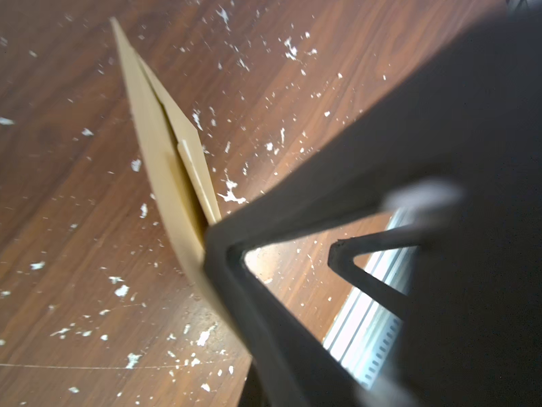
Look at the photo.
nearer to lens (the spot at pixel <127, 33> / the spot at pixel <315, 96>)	The spot at pixel <127, 33>
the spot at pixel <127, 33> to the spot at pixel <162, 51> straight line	2.5 centimeters
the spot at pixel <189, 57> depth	19.2 centimeters
